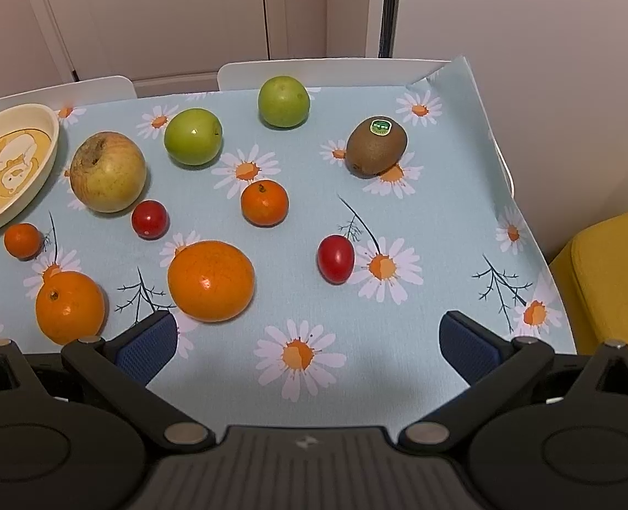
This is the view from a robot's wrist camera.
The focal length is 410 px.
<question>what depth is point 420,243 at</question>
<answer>13.2 in</answer>
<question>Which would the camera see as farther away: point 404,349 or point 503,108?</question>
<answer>point 503,108</answer>
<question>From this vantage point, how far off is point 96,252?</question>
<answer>13.0 in</answer>
